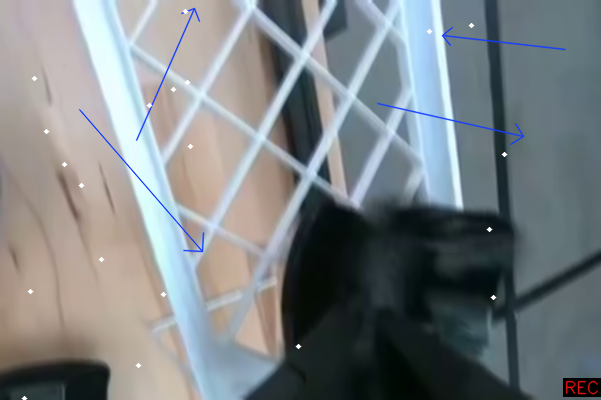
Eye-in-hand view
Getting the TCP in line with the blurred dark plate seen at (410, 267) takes 1.1 centimetres right and 1.4 centimetres up.
